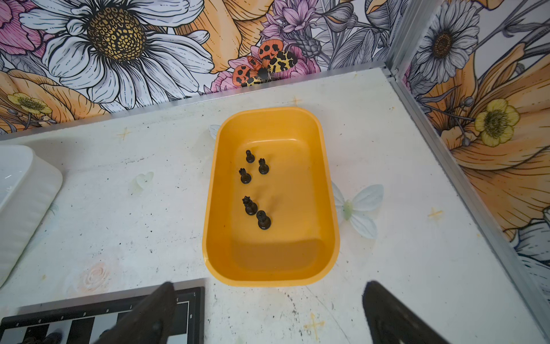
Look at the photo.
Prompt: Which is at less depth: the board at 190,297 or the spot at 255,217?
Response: board at 190,297

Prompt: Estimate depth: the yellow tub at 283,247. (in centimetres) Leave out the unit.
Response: 28.2

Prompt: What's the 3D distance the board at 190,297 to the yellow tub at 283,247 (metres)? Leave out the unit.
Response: 0.137

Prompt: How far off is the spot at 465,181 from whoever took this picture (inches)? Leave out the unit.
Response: 13.8

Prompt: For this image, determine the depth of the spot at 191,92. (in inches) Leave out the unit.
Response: 18.4

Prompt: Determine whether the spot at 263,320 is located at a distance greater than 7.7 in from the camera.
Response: yes

